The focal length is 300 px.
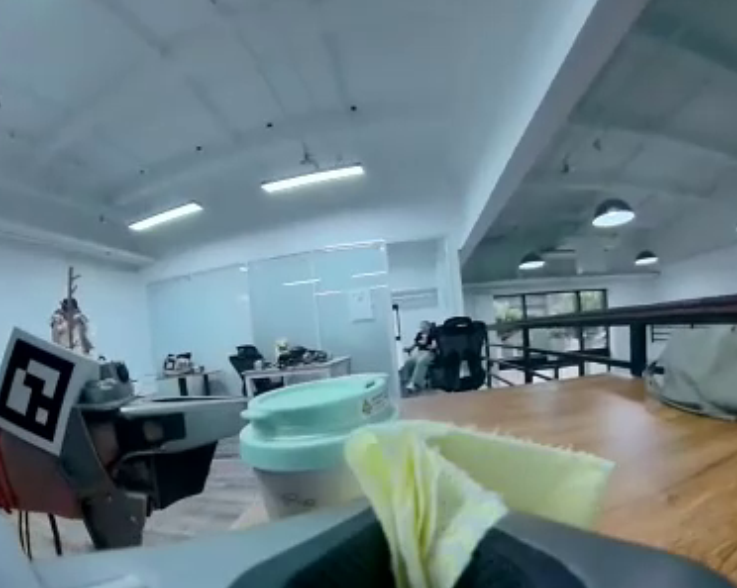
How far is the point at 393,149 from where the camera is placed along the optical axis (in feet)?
13.778

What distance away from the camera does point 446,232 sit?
440.6 centimetres

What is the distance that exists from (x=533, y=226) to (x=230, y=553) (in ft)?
22.306

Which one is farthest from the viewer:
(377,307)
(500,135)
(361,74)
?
(377,307)

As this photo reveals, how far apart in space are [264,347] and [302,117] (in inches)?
123.49

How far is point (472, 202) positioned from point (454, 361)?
192.7 centimetres

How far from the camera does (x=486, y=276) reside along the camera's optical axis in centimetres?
596.5

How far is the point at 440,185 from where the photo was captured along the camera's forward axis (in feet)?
14.690

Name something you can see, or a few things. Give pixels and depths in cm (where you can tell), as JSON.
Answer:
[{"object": "container", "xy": [304, 438]}, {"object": "cloth", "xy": [442, 503], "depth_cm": 7.8}]

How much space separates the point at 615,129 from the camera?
3050mm

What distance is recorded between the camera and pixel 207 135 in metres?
3.606

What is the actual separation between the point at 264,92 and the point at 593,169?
15.544 feet

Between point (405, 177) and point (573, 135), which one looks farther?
point (405, 177)

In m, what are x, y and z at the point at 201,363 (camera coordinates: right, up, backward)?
(-2.609, -0.989, -4.339)

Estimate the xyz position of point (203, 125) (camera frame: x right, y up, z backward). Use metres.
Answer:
(-2.070, 2.119, -3.426)

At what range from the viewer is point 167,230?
4.801 meters

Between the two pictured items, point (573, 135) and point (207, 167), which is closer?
point (573, 135)

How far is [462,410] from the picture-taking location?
0.712 meters
